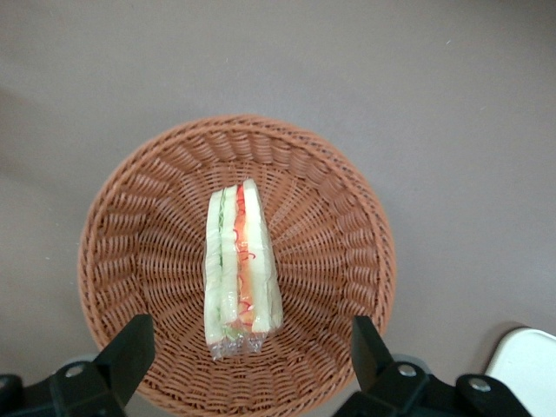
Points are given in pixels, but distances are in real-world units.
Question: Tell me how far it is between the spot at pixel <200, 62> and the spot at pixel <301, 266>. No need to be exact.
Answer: Approx. 9 inches.

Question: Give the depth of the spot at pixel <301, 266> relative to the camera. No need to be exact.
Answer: Approx. 14 inches.

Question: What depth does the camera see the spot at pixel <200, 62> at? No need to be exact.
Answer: Approx. 14 inches.

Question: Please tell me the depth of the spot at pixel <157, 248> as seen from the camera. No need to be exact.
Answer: Approx. 14 inches.

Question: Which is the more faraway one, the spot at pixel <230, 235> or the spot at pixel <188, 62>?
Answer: The spot at pixel <188, 62>.

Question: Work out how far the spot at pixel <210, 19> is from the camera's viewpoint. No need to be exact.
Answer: Approx. 14 inches.

